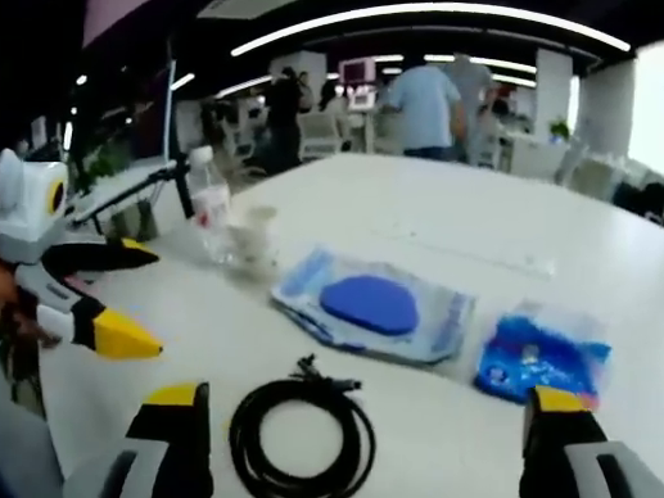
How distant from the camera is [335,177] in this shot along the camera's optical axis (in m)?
0.763

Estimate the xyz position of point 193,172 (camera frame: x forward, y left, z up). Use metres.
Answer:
(0.352, 0.205, 0.114)

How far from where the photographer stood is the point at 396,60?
14.331 feet

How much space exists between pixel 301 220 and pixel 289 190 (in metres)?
0.207

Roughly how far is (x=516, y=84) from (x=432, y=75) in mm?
4182

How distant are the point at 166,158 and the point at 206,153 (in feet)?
0.855

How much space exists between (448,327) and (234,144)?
428.6 cm

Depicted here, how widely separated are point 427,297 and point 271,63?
19.058ft

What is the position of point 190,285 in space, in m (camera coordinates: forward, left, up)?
(0.365, 0.212, -0.050)

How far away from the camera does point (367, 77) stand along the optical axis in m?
2.875

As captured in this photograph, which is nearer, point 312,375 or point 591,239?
point 312,375

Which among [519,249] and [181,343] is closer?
[181,343]

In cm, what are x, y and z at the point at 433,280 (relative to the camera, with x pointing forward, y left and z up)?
(32.2, -12.6, -3.9)

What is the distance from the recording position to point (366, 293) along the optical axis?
11.70 inches

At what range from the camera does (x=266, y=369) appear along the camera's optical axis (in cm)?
23.3

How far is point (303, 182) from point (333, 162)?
9.99 inches

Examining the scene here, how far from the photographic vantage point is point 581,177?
1910 mm

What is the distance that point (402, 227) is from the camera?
1.481 feet

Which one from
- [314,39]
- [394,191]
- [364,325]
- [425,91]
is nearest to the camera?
[364,325]

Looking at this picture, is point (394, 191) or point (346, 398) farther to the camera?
point (394, 191)

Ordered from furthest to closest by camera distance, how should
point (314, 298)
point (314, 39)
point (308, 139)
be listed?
point (314, 39)
point (308, 139)
point (314, 298)

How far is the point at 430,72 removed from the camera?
1.512 m

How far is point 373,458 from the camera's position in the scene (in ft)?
0.486
